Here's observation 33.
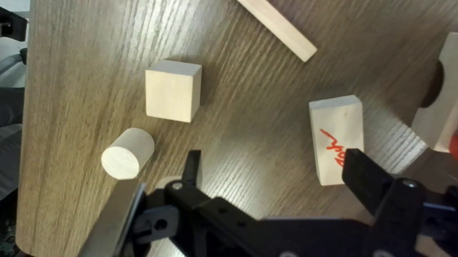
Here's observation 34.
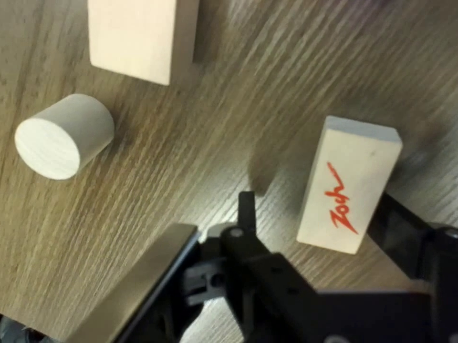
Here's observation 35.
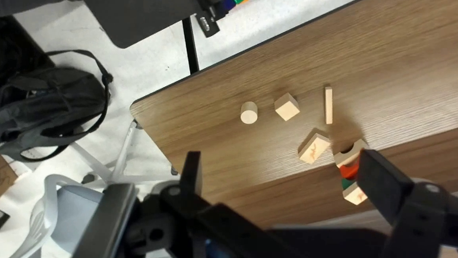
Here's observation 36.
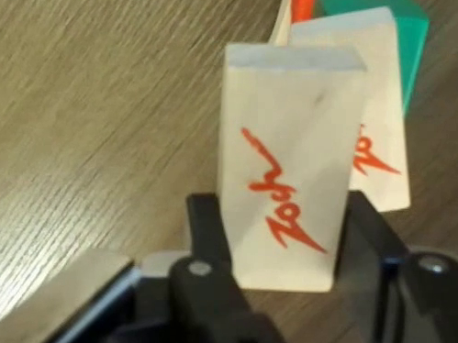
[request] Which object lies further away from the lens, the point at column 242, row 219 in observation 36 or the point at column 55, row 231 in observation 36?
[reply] The point at column 55, row 231 in observation 36.
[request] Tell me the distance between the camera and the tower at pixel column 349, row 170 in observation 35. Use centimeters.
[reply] ~52.7 cm.
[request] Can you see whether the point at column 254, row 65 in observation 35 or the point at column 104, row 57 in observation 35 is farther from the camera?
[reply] The point at column 104, row 57 in observation 35.
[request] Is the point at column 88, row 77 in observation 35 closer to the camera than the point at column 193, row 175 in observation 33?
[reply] No.
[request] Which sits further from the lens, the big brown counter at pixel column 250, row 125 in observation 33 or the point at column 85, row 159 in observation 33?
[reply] The point at column 85, row 159 in observation 33.
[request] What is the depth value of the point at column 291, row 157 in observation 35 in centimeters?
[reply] ~58.3 cm.
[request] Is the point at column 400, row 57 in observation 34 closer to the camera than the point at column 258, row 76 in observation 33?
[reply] Yes.
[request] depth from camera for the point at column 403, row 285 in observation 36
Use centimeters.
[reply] ~12.9 cm.
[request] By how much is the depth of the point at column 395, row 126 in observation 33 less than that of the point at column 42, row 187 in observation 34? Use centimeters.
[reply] 3.5 cm.
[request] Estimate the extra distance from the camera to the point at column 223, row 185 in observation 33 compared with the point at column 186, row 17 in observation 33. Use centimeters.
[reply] ~5.6 cm.
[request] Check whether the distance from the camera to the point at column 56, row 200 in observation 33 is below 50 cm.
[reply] Yes.
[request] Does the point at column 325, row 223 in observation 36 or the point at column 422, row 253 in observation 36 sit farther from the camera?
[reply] The point at column 325, row 223 in observation 36.
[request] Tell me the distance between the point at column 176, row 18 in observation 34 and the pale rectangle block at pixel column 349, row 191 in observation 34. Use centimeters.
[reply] ~8.7 cm.
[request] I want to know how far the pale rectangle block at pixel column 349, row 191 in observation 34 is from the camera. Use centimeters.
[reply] ~13.2 cm.
